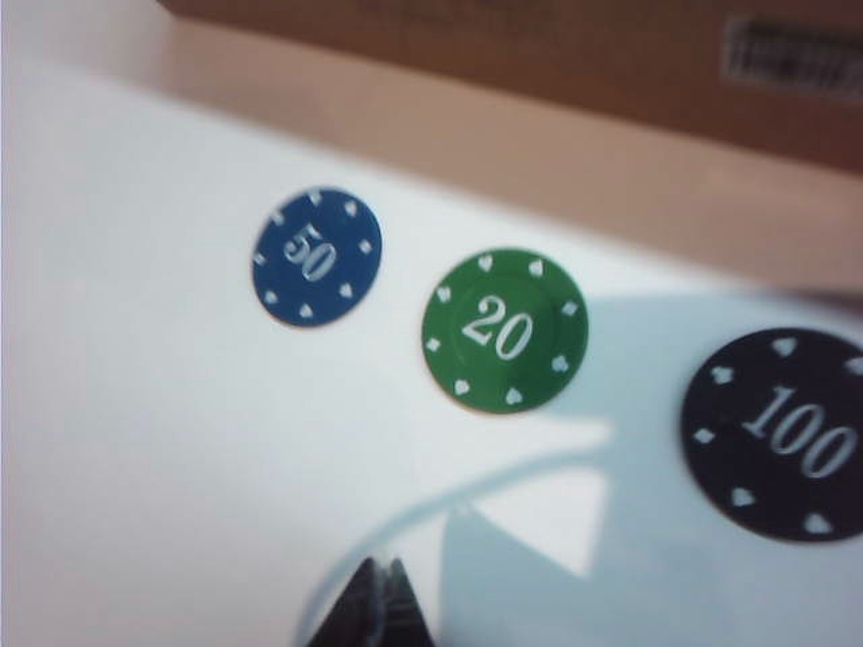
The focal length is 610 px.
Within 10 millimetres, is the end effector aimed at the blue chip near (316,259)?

No

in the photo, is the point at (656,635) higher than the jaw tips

No.

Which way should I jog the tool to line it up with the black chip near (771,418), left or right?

Compared with the jaws, the black chip near (771,418) is off to the right.

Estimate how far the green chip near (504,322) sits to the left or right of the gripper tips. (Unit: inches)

The sideways correction needed to align the end effector with the green chip near (504,322) is 0.9 inches right.

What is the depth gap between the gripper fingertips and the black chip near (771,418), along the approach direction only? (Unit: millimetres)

Depth-wise, along the approach, the black chip near (771,418) lies in front of the fingers by 28 millimetres.

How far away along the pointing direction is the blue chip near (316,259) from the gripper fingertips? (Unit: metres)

Measured along the approach axis, the fingertips are short of the blue chip near (316,259) by 0.083 metres.

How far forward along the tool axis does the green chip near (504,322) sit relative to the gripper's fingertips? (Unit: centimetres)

Looking down the gripper's axis, the fingertips are behind the green chip near (504,322) by 5.6 centimetres.

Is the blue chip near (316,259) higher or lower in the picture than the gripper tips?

In the picture, the blue chip near (316,259) appears higher than the gripper tips.

